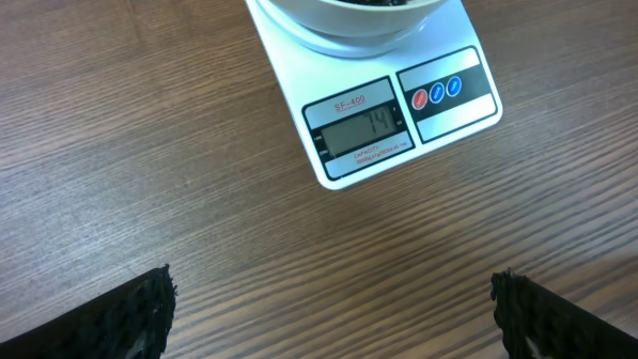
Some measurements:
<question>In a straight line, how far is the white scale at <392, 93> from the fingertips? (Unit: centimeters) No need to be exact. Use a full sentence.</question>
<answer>The separation between the fingertips and the white scale at <392, 93> measures 18 cm.</answer>
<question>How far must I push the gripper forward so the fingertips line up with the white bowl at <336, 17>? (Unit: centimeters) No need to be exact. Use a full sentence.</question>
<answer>For the fingertips to be even with the white bowl at <336, 17>, the arm must advance 12 cm.</answer>
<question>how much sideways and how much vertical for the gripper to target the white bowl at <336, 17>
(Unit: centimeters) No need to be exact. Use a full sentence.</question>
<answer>To aim the arm at the white bowl at <336, 17>, jog it 0 cm left and 6 cm up.</answer>
